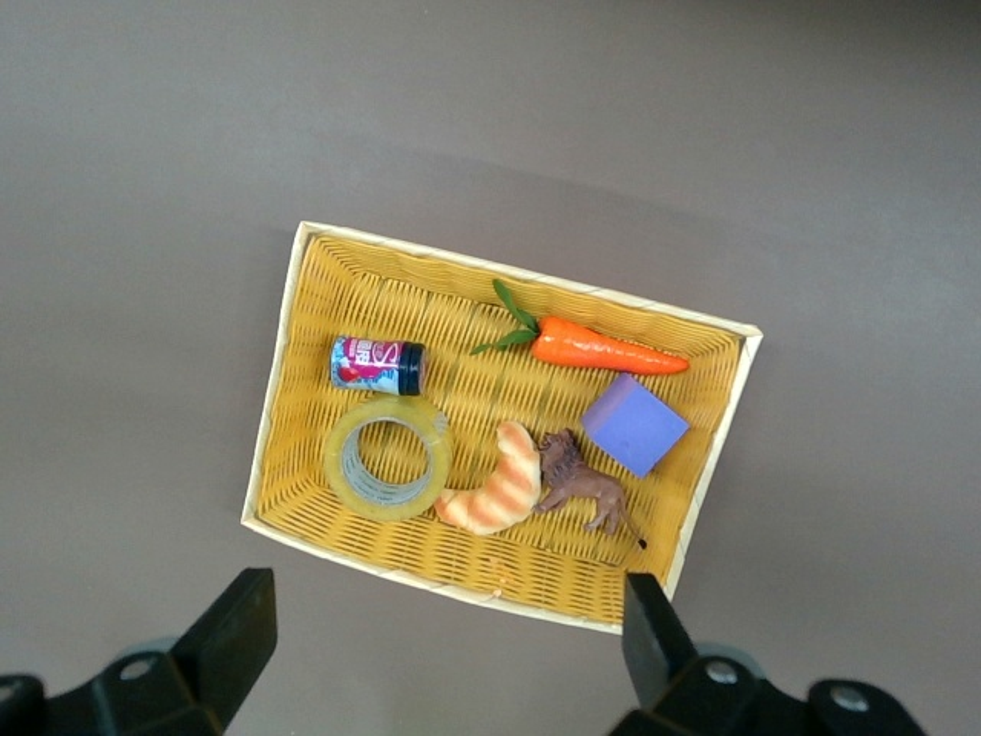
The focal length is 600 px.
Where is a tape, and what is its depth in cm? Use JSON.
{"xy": [376, 499], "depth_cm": 53.8}
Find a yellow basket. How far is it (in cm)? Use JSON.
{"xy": [362, 284], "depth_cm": 54.7}
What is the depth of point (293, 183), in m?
0.544
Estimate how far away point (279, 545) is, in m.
0.596
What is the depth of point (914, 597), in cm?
56.6
